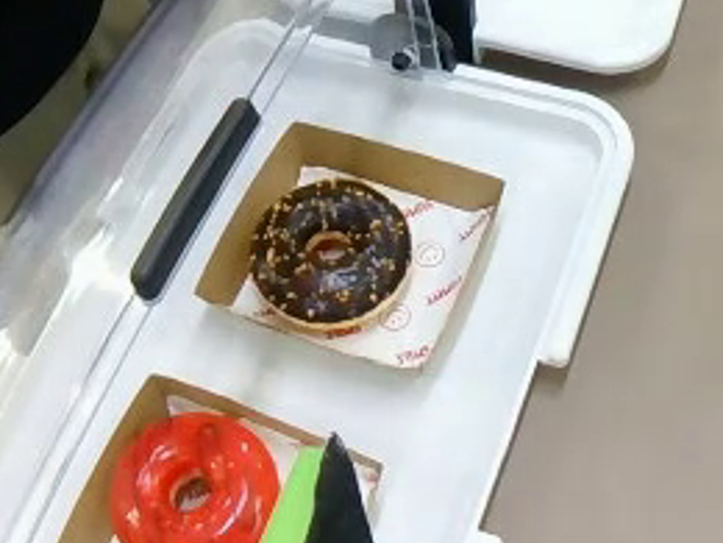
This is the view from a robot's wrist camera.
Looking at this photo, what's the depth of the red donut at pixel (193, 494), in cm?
About 51.7 cm.
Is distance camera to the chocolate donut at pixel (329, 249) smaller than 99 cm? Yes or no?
Yes.
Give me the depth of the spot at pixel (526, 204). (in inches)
About 23.2 in.
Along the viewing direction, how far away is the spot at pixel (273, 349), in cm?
About 57.2 cm.
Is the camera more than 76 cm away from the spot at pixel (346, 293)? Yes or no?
No.
